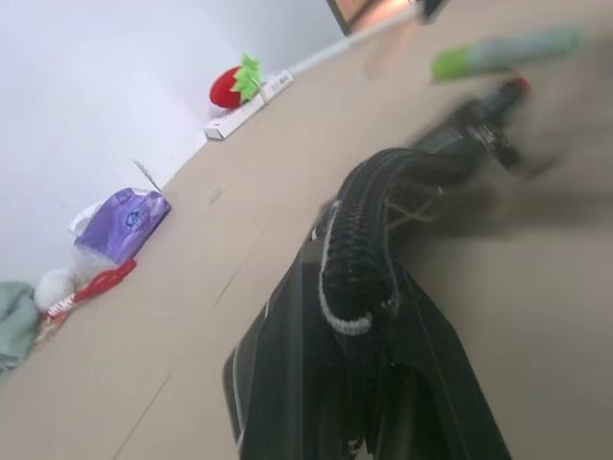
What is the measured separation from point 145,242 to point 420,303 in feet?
1.60

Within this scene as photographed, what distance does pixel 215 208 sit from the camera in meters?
0.43

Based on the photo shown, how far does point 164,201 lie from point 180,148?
0.22 metres

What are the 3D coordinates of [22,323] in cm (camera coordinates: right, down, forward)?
(-34.4, 11.1, 45.2)

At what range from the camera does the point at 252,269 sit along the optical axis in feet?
0.93

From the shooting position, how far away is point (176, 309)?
1.007 ft

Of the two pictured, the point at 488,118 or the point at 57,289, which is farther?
the point at 57,289

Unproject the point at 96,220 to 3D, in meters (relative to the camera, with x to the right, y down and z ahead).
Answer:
(-0.270, -0.015, 0.484)

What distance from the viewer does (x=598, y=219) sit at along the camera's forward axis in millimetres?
149

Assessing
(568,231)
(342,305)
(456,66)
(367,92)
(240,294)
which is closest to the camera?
(342,305)

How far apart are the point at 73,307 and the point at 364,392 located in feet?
1.64

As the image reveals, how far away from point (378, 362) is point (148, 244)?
1.544 feet

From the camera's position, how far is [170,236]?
18.05 inches

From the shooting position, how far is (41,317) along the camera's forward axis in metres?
0.47

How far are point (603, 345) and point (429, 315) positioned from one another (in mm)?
92

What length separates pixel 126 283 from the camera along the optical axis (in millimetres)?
424

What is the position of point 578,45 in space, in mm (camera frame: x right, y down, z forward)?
(183, -125, 247)

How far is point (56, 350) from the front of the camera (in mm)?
399

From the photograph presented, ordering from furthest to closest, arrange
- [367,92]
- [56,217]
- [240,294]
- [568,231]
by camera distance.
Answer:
[56,217], [367,92], [240,294], [568,231]

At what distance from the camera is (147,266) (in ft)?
1.40

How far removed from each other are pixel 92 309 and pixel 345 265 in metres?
0.45

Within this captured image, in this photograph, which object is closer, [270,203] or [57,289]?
[270,203]

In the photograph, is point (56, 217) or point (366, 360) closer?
point (366, 360)
